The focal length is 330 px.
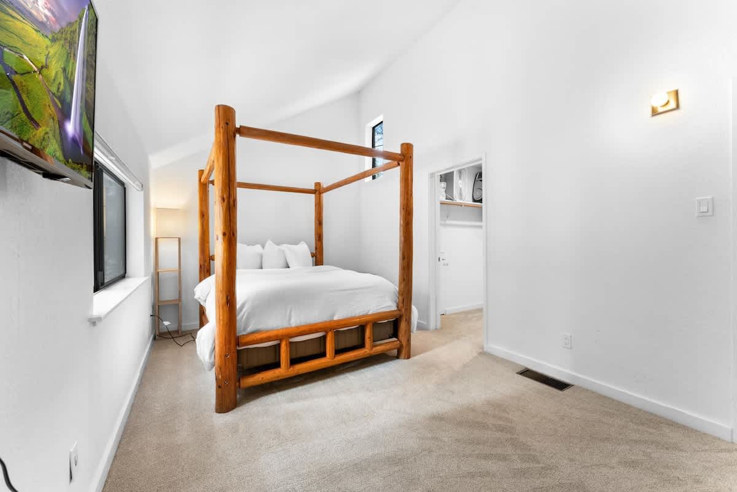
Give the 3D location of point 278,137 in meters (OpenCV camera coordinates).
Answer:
(-0.63, -0.76, 2.29)

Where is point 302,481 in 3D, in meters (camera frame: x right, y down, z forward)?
(-0.30, 1.06, 1.48)

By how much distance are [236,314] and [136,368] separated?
3.25ft

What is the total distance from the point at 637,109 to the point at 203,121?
3.42m

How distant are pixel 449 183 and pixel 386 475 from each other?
398 centimetres

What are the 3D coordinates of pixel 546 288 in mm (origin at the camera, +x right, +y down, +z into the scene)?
(1464, 350, 2676)

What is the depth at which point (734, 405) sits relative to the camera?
174 centimetres

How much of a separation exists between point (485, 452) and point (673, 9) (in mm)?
2759

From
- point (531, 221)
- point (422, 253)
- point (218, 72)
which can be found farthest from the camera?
point (422, 253)

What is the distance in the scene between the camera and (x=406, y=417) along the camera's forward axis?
1.99 metres

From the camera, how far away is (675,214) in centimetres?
195

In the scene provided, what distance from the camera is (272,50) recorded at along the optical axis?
2502 millimetres

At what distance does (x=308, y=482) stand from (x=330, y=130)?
4.65 metres

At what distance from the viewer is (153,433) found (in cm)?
183

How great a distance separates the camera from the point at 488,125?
10.2 ft

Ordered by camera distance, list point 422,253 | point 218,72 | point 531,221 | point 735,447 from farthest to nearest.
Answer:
1. point 422,253
2. point 531,221
3. point 218,72
4. point 735,447

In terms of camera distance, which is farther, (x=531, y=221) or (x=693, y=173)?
(x=531, y=221)

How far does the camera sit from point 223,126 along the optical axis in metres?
2.06

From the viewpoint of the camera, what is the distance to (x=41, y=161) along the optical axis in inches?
28.0

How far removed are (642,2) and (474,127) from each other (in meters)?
1.42

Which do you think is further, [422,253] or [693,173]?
[422,253]

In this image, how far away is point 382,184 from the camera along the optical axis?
4.62m

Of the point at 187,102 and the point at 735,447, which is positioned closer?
the point at 735,447
